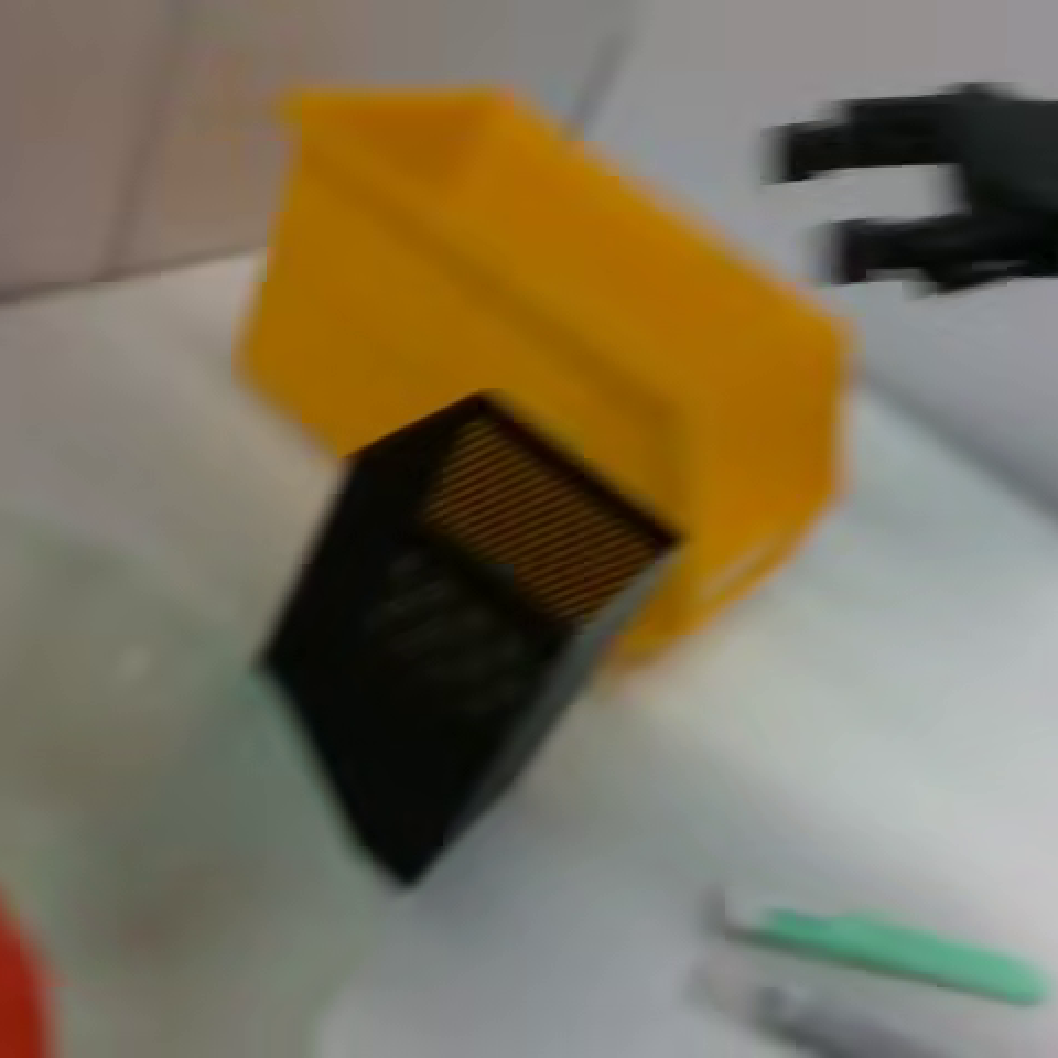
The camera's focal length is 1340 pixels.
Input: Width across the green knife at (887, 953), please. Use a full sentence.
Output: To fit around the green knife at (887, 953), the fingers should spread 1.7 centimetres.
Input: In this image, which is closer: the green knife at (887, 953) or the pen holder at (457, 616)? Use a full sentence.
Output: Of the green knife at (887, 953) and the pen holder at (457, 616), nearest the camera position is the pen holder.
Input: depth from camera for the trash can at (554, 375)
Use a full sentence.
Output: In this image, the depth of the trash can at (554, 375) is roughly 43.4 centimetres.
